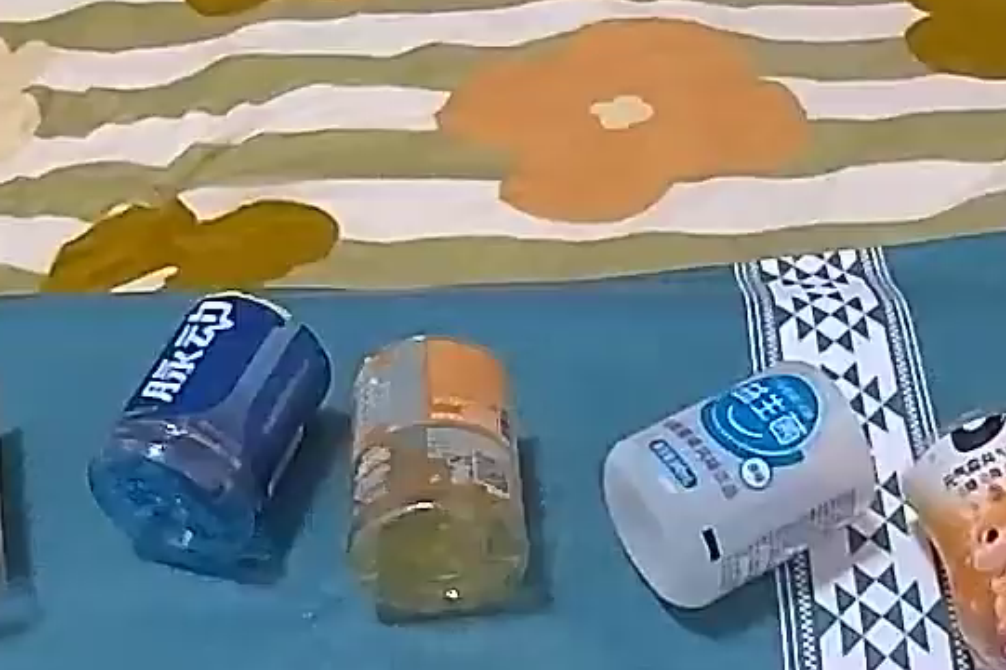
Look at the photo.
Q1. To swap the blue cup at x=211, y=425 and the orange-yellow cup at x=437, y=475, which way should someone at the camera slide the blue cup at x=211, y=425, left or right?
A1. right

Q2. If something struck the blue cup at x=211, y=425 on its right as seen in the photo, would the blue cup at x=211, y=425 move toward the edge or the middle of the frame?
A2. the edge

